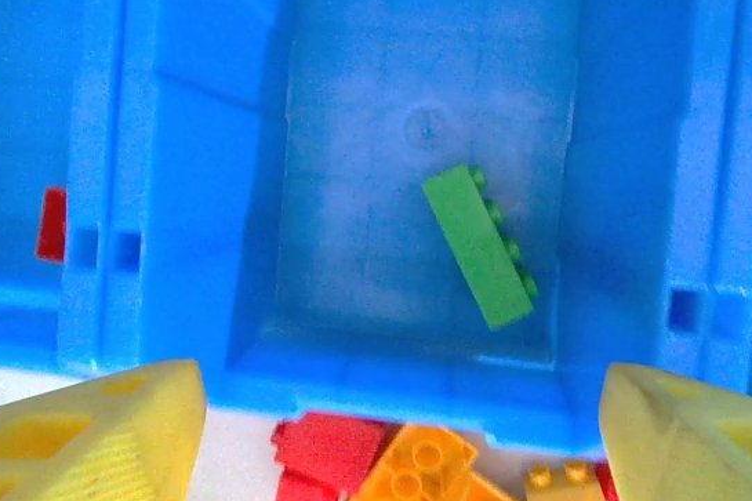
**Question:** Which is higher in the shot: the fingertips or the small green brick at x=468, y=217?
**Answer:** The small green brick at x=468, y=217

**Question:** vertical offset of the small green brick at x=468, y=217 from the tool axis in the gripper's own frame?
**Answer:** Down: 0.030 m

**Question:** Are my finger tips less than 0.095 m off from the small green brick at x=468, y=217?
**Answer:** Nope

